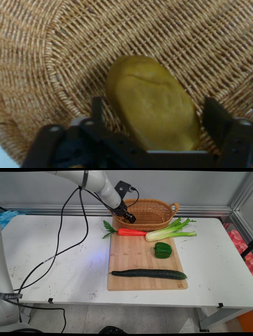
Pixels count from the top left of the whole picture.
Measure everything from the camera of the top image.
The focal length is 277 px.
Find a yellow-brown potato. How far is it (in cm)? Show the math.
Position in the image: (152, 104)
Edge pixels: (123, 125), (182, 86)
Apparent size = sqrt((182 - 123)^2 + (125 - 86)^2) = 71 px
Real size ≈ 4.9 cm
Distance from the camera = focal length * real size / apparent size = 277 * 4.9 / 71 = 19.1 cm
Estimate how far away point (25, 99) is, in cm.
22.6
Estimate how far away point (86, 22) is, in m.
0.27
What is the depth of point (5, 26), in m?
0.24
